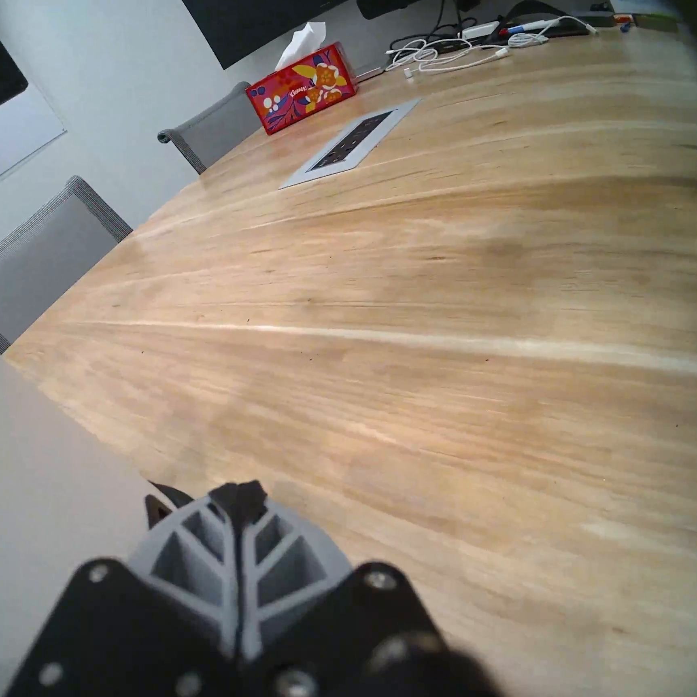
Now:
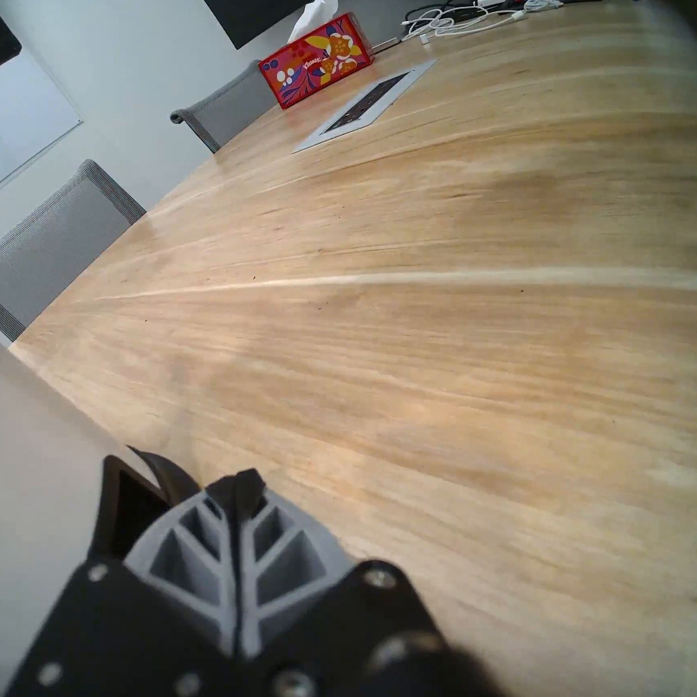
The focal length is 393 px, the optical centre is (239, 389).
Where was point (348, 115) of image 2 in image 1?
[333, 154]
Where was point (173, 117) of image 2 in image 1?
[161, 137]
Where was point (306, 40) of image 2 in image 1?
[293, 68]
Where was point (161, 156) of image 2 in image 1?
[144, 168]
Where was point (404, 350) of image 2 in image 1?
[386, 407]
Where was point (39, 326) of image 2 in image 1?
[27, 343]
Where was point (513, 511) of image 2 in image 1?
[473, 552]
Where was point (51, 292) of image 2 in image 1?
[35, 306]
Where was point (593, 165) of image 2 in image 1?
[560, 236]
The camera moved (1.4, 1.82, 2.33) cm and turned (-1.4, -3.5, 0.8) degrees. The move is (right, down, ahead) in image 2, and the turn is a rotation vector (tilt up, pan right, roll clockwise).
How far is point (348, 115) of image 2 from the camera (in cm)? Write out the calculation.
Same point in image 1: (333, 154)
Lens distortion: too large to triangulate
Depth by eye: about 45.7 cm
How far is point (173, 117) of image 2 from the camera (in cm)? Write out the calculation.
Same point in image 1: (161, 137)
Lens distortion: too large to triangulate
Depth by eye: about 99.5 cm
